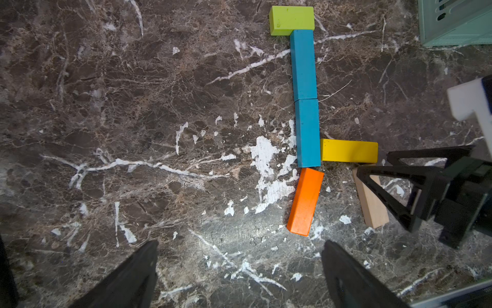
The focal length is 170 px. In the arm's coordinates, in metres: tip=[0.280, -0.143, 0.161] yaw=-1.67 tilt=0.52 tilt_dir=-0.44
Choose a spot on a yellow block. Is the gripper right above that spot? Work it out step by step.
Yellow block: at (346, 151)
Going straight down, the gripper lands at: (220, 194)
Offset right in the picture ≈ 0.180 m
Offset up in the picture ≈ 0.056 m
Picture right, in the arm's axes = (cos(yaw), sin(yaw)) = (cos(-1.67), sin(-1.67)) = (-0.099, -0.995)
Picture up, in the arm's axes = (-sin(yaw), cos(yaw)) = (0.995, -0.099)
Move = offset right * picture right + offset up * picture up = 0.180 * (-0.099, -0.995) + 0.056 * (0.995, -0.099) = (0.038, -0.185) m
Goal = tip + move = (0.280, -0.143) + (0.038, -0.185) = (0.318, -0.328) m
Length of the move = sqrt(0.038^2 + (-0.185)^2) = 0.189 m
Lined up (within 0.02 m)? 0.189 >= 0.02, so no
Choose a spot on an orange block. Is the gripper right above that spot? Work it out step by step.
Orange block: at (311, 176)
Going straight down, the gripper lands at: (220, 194)
Offset right in the picture ≈ 0.129 m
Offset up in the picture ≈ 0.022 m
Picture right, in the arm's axes = (cos(yaw), sin(yaw)) = (cos(-1.67), sin(-1.67)) = (-0.099, -0.995)
Picture up, in the arm's axes = (-sin(yaw), cos(yaw)) = (0.995, -0.099)
Move = offset right * picture right + offset up * picture up = 0.129 * (-0.099, -0.995) + 0.022 * (0.995, -0.099) = (0.009, -0.131) m
Goal = tip + move = (0.280, -0.143) + (0.009, -0.131) = (0.289, -0.274) m
Length of the move = sqrt(0.009^2 + (-0.131)^2) = 0.131 m
Lined up (within 0.02 m)? 0.131 >= 0.02, so no
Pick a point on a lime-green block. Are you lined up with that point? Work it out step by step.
Lime-green block: at (289, 18)
Going straight down, the gripper lands at: (220, 194)
Offset right in the picture ≈ 0.092 m
Offset up in the picture ≈ 0.227 m
Picture right, in the arm's axes = (cos(yaw), sin(yaw)) = (cos(-1.67), sin(-1.67)) = (-0.099, -0.995)
Picture up, in the arm's axes = (-sin(yaw), cos(yaw)) = (0.995, -0.099)
Move = offset right * picture right + offset up * picture up = 0.092 * (-0.099, -0.995) + 0.227 * (0.995, -0.099) = (0.217, -0.114) m
Goal = tip + move = (0.280, -0.143) + (0.217, -0.114) = (0.497, -0.257) m
Length of the move = sqrt(0.217^2 + (-0.114)^2) = 0.245 m
Lined up (within 0.02 m)? 0.245 >= 0.02, so no
